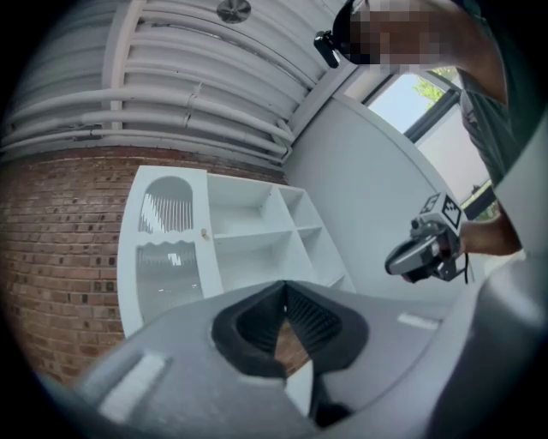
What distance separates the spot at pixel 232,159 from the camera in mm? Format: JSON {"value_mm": 1222}
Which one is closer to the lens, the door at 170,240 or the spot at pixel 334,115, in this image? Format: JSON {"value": "door at 170,240"}
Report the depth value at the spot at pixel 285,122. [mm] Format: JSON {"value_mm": 1383}
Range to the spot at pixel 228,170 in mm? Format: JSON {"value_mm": 1099}
